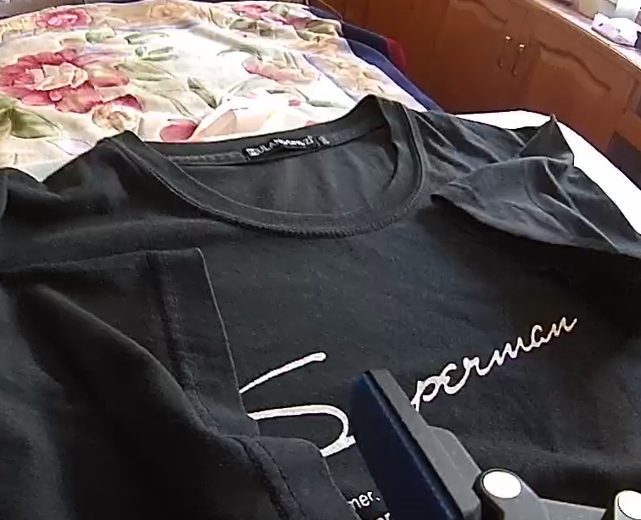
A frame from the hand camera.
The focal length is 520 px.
> What's the depth of the black T-shirt at <350, 282> in this frame in centimetres? Format: JSON
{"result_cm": 24.4}
> Is it the surface at <446, 464> or the floral bedspread at <161, 61> that's closer to the camera? Format: JSON
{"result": "surface at <446, 464>"}
> Depth check: which is nearer the camera, the surface at <579, 177> or the surface at <186, 235>? Format: JSON
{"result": "surface at <186, 235>"}
> Which sits further from the lens, the surface at <469, 52> or the surface at <46, 382>? Format: JSON
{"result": "surface at <469, 52>"}
> Of the two, the surface at <420, 193> and the surface at <501, 87>, which is closest to the camera? Format: JSON
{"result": "surface at <420, 193>"}
> I need the actual distance from the floral bedspread at <161, 61> to the black T-shirt at <350, 282>, not the on-screen one. Report lengths in centimetres. Format: JSON
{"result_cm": 85.1}
